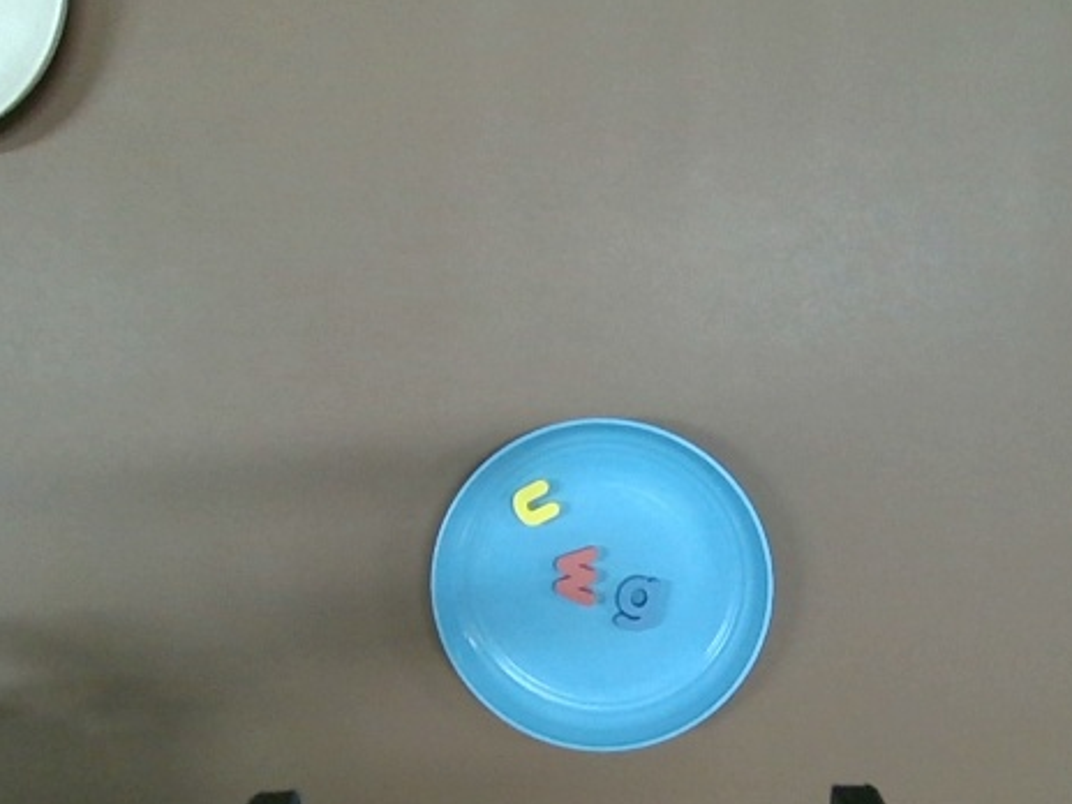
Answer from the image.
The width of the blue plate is 7.7in.
